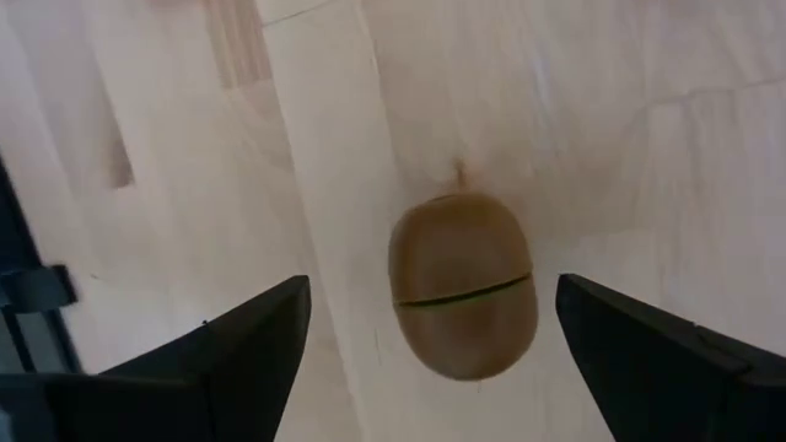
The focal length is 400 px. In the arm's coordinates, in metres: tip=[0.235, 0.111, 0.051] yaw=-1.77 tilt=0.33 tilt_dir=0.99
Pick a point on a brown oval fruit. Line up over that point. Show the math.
Brown oval fruit: pixel (459, 264)
Spot straight below the gripper: (447, 263)
Error right in the image: about 0.004 m
Error up in the image: about 0.000 m
Image right, in the arm's axes = (cos(yaw), sin(yaw)) = (cos(-1.77), sin(-1.77)) = (-0.198, -0.980)
Image up, in the arm's axes = (-sin(yaw), cos(yaw)) = (0.980, -0.198)
Move = error right * image right + error up * image up = 0.004 * (-0.198, -0.980) + 0.000 * (0.980, -0.198) = (-0.001, -0.004) m
New position = tip + move = (0.235, 0.111) + (-0.001, -0.004) = (0.234, 0.107) m
Length of the move = sqrt((-0.001)^2 + (-0.004)^2) = 0.004 m
Lined up to begin with (within 0.02 m)? 0.004 < 0.02, so yes
